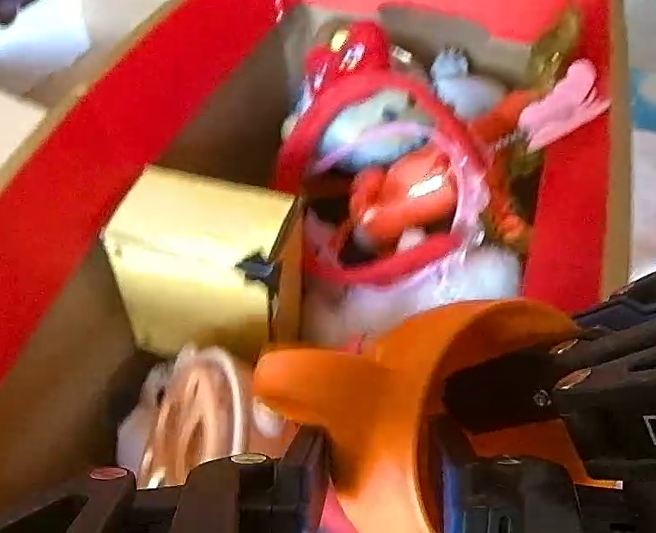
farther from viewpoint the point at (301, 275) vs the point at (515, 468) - the point at (301, 275)
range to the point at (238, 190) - 35 centimeters
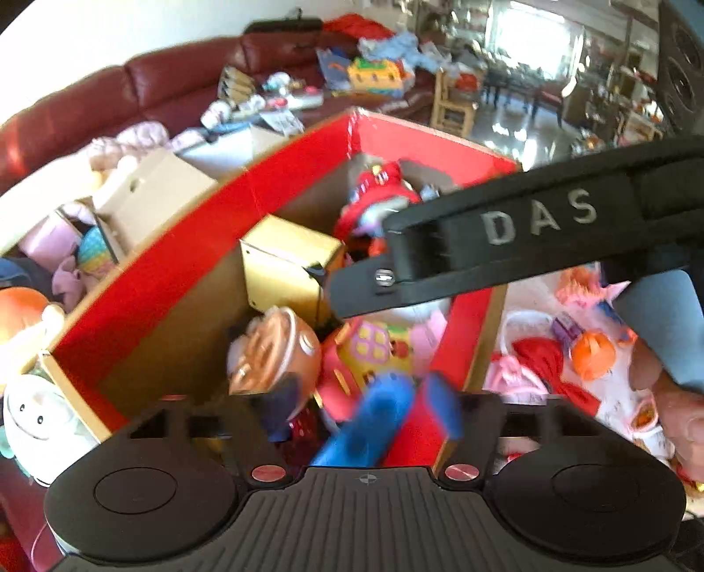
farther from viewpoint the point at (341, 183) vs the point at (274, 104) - the point at (274, 104)
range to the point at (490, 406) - 9 centimeters
